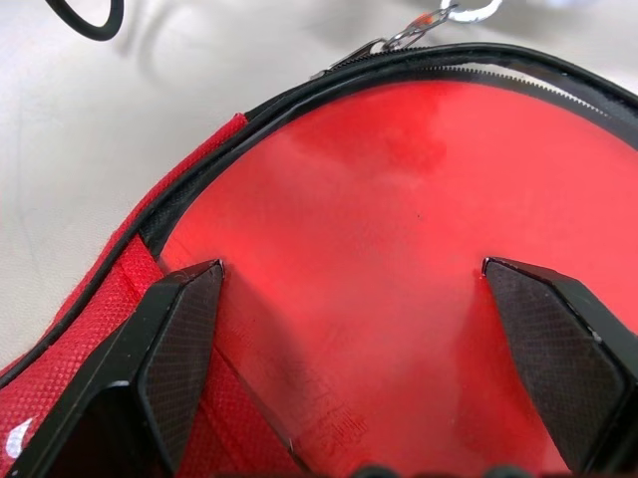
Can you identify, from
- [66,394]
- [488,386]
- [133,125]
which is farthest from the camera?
[133,125]

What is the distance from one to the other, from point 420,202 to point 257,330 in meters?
0.056

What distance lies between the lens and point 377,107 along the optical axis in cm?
11.8

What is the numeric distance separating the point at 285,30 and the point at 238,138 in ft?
0.212

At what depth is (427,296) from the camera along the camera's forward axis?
0.100 metres

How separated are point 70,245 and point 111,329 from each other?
0.039m

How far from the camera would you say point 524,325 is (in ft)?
0.270

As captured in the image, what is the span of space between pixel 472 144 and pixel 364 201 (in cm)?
3.7

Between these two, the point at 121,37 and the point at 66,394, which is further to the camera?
the point at 121,37

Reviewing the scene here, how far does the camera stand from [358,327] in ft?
0.317

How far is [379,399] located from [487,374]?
2.7cm

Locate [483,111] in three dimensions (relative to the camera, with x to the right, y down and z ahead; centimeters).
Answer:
(5.1, -3.9, 11.8)

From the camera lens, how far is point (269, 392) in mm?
90

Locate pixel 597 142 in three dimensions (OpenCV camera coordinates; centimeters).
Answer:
(8.4, -2.8, 11.5)

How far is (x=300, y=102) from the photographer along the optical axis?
118 millimetres

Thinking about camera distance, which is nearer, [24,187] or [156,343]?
[156,343]

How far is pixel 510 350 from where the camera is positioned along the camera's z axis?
0.087 metres

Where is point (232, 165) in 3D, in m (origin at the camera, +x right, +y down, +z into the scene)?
(-0.023, -0.021, 0.111)

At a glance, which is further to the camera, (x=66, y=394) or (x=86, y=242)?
(x=86, y=242)

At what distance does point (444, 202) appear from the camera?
110 mm

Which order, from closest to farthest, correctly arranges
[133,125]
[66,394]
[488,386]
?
[66,394] → [488,386] → [133,125]

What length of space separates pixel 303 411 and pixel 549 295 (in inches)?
2.24

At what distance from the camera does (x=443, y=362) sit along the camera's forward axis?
9.4 cm
